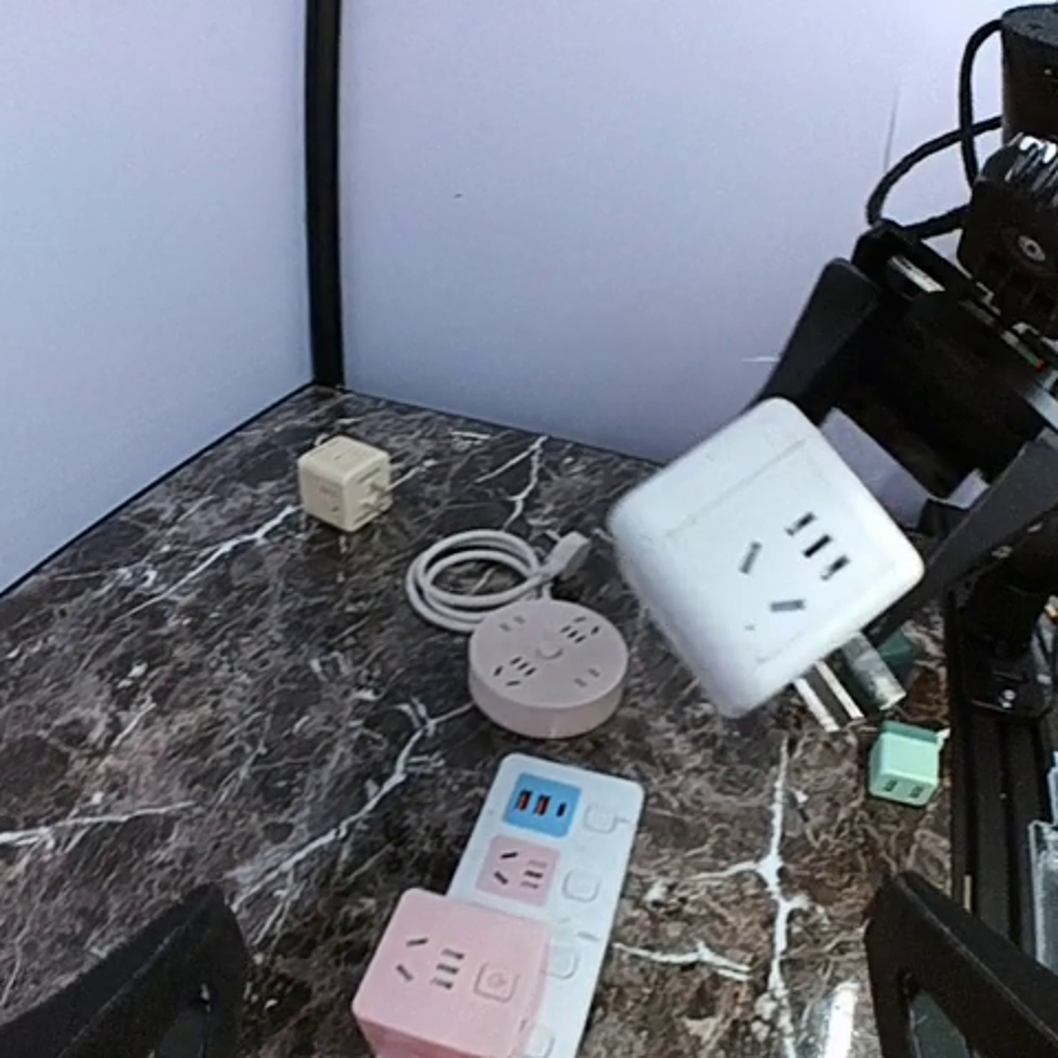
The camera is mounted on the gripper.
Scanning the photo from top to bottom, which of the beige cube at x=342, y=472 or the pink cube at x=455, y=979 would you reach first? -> the beige cube
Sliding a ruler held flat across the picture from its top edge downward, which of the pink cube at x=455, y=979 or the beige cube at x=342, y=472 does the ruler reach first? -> the beige cube
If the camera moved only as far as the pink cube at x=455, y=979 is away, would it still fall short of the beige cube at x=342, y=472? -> yes
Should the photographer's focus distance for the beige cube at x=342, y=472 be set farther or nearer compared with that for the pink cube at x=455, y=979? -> farther
